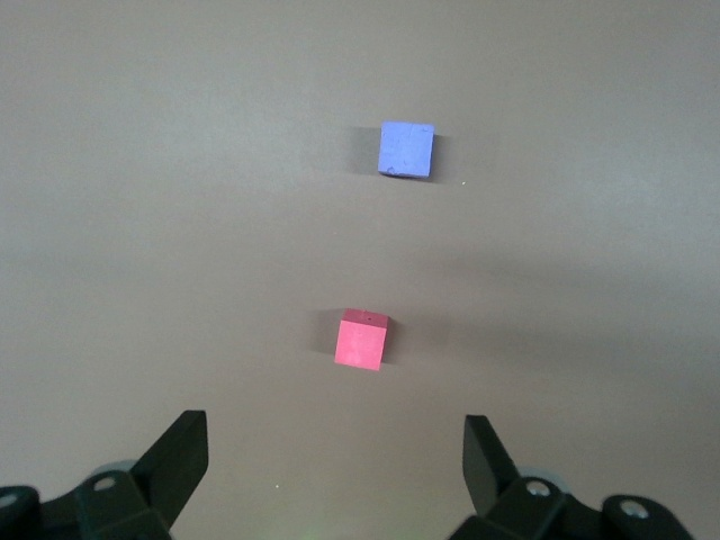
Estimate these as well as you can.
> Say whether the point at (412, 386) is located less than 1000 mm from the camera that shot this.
yep
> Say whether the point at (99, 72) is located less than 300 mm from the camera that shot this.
nope
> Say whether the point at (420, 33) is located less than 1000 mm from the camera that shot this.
yep
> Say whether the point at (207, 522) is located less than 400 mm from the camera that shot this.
nope
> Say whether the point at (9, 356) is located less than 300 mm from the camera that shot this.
nope
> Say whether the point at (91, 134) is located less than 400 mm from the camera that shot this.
nope
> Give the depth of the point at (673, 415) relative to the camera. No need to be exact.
607 mm
